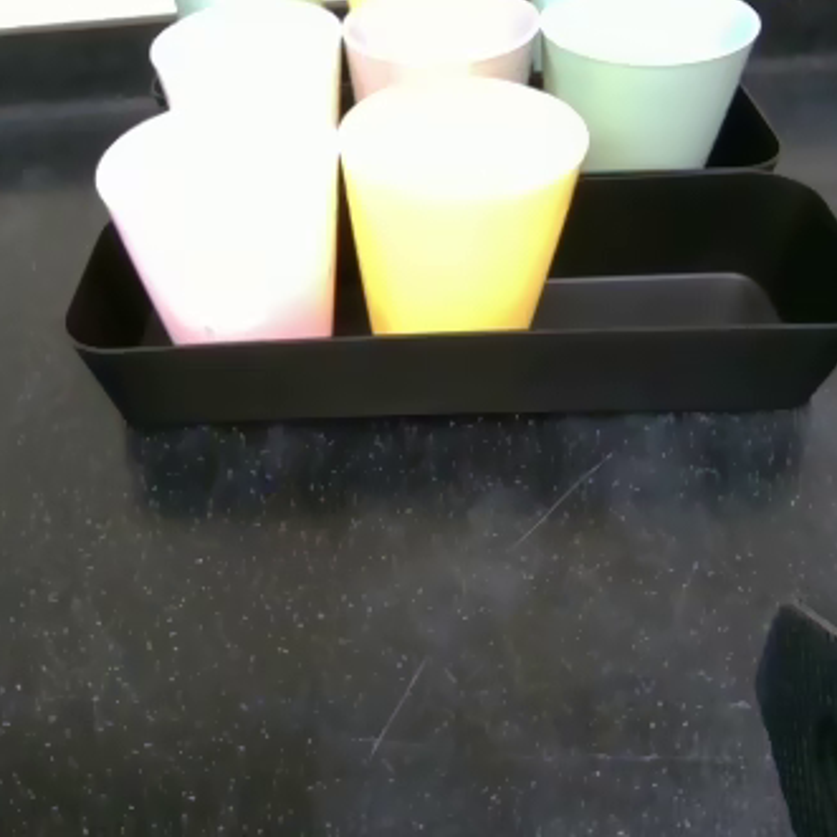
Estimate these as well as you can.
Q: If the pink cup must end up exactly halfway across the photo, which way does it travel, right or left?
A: right
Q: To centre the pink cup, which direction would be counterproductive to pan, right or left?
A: right
